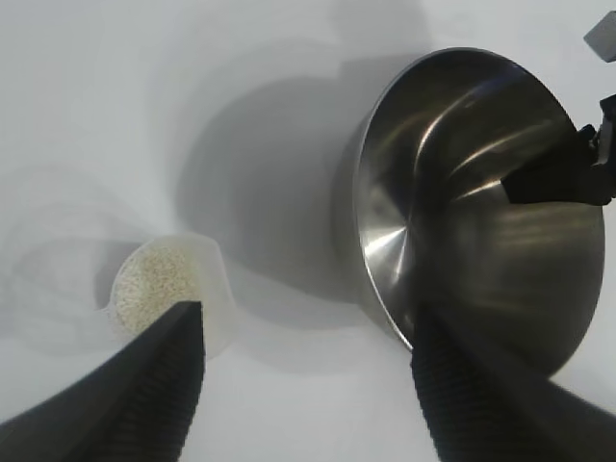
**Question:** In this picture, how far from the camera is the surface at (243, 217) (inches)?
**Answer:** 14.7 in

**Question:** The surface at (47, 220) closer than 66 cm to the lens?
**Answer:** yes

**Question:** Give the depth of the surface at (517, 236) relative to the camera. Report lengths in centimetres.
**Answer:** 37.9 cm

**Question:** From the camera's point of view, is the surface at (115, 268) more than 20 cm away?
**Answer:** yes

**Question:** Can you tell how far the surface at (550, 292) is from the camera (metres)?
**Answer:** 0.360 m

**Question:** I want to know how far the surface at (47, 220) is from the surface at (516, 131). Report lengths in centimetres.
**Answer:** 32.6 cm

